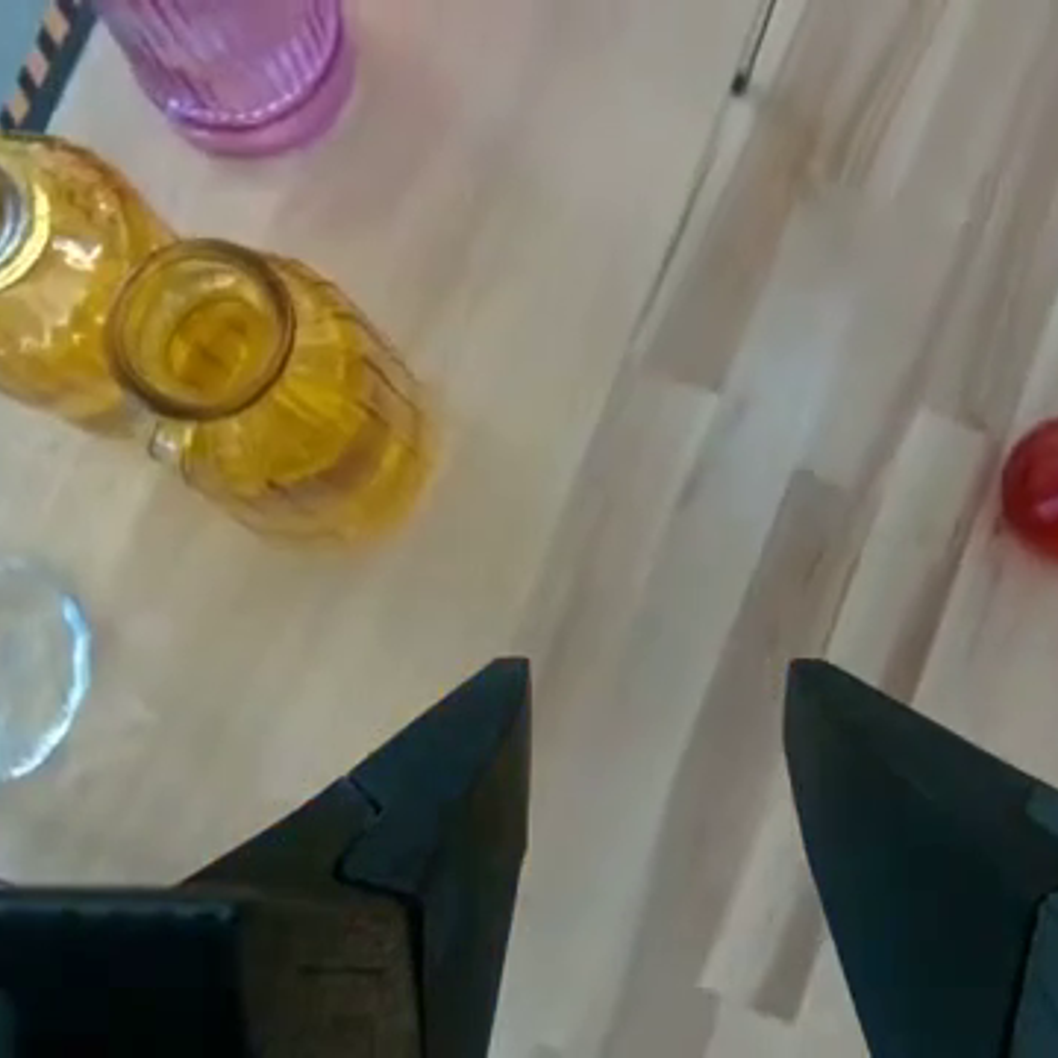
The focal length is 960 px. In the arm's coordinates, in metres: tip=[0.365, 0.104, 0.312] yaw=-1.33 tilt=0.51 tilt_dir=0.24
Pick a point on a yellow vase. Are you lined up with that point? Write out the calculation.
Yellow vase: pixel (13, 230)
Spot straight below the gripper: (610, 693)
Gap right in the picture ≈ -0.131 m
Gap up in the picture ≈ 0.096 m
Picture right, in the arm's axes = (cos(yaw), sin(yaw)) = (cos(-1.33), sin(-1.33)) = (0.238, -0.971)
Picture up, in the arm's axes = (-sin(yaw), cos(yaw)) = (0.971, 0.238)
Move = gap right × picture right + gap up × picture up = -0.131 × (0.238, -0.971) + 0.096 × (0.971, 0.238) = (0.062, 0.150) m
New position = tip + move = (0.365, 0.104) + (0.062, 0.150) = (0.427, 0.254) m
Distance to move = √(0.062² + 0.150²) = 0.162 m
Lined up (within 0.02 m)? 0.162 ≥ 0.02, so no
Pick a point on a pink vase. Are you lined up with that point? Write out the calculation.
Pink vase: pixel (242, 63)
Spot straight below the gripper: (610, 693)
Gap right in the picture ≈ -0.106 m
Gap up in the picture ≈ 0.172 m
Picture right, in the arm's axes = (cos(yaw), sin(yaw)) = (cos(-1.33), sin(-1.33)) = (0.238, -0.971)
Picture up, in the arm's axes = (-sin(yaw), cos(yaw)) = (0.971, 0.238)
Move = gap right × picture right + gap up × picture up = -0.106 × (0.238, -0.971) + 0.172 × (0.971, 0.238) = (0.142, 0.144) m
New position = tip + move = (0.365, 0.104) + (0.142, 0.144) = (0.507, 0.248) m
Distance to move = √(0.142² + 0.144²) = 0.202 m
Lined up (within 0.02 m)? 0.202 ≥ 0.02, so no
